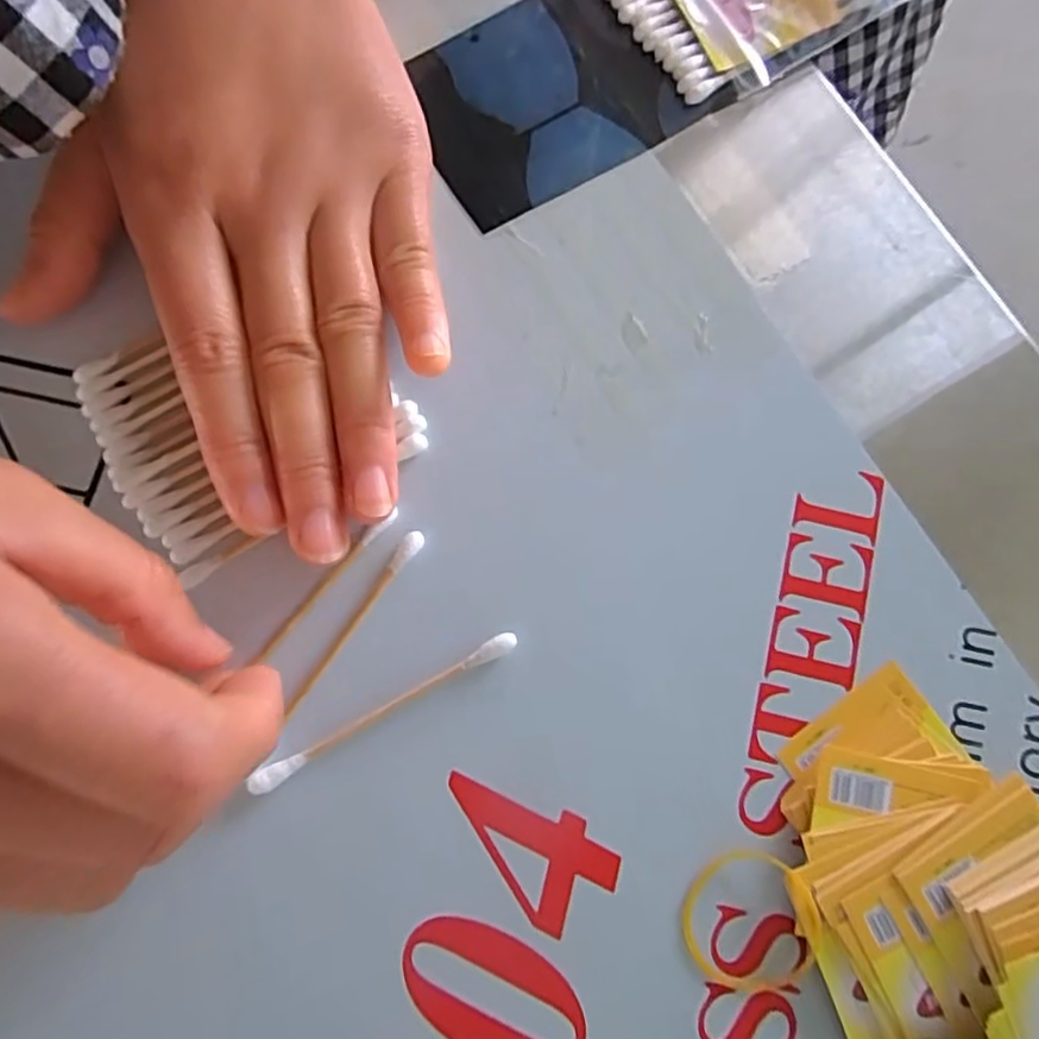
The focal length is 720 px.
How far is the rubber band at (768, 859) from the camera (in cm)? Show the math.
Edges: (745, 849), (745, 993)
True size ~ 3.4 cm
Apparent size = 993 - 849 = 144 px
Distance from the camera = focal length * true size / apparent size = 720 * 3.4 / 144 = 17.0 cm
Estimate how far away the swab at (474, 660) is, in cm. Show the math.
Edges: (247, 790), (517, 639)
True size ~ 7.6 cm
Apparent size = sqrt((517 - 247)**2 + (790 - 639)**2) = 309 px
Distance from the camera = focal length * true size / apparent size = 720 * 7.6 / 309 = 17.7 cm
